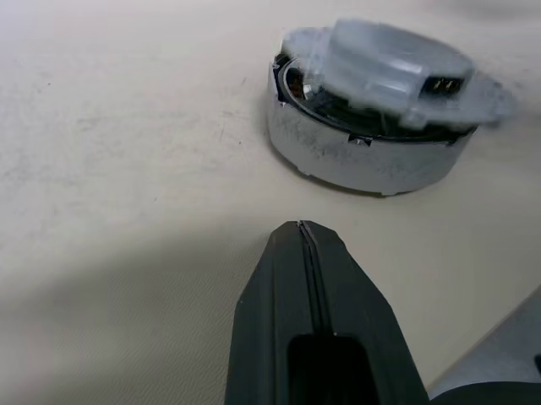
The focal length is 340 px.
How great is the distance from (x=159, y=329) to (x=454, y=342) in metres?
0.09

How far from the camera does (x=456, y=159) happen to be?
0.13 metres

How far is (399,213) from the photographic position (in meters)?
0.13

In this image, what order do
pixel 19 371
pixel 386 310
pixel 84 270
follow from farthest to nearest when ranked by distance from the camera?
pixel 84 270, pixel 19 371, pixel 386 310

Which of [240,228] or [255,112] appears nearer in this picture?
[240,228]

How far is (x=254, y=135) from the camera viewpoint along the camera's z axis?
0.16 m

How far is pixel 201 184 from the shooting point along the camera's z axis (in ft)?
0.44

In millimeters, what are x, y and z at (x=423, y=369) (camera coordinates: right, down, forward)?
(44, 48, 94)

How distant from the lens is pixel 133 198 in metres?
0.13

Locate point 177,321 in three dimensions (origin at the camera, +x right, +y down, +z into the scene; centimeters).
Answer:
(-2.7, 3.4, 9.7)

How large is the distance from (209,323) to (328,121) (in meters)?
0.08

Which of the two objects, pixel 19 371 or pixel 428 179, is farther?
pixel 428 179

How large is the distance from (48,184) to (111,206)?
30 millimetres

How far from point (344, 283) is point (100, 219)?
3.70 inches

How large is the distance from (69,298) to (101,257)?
0.051 ft

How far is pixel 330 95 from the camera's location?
0.13 meters

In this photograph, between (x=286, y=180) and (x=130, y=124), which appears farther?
(x=130, y=124)

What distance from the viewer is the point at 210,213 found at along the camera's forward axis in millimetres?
125

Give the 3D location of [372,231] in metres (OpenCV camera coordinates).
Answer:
(0.037, 0.010, 0.122)

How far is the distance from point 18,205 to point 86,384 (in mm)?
76

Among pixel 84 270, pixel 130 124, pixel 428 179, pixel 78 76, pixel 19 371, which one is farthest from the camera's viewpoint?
pixel 78 76

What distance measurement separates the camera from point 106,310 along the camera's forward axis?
0.10 m

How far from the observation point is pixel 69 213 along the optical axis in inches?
4.80
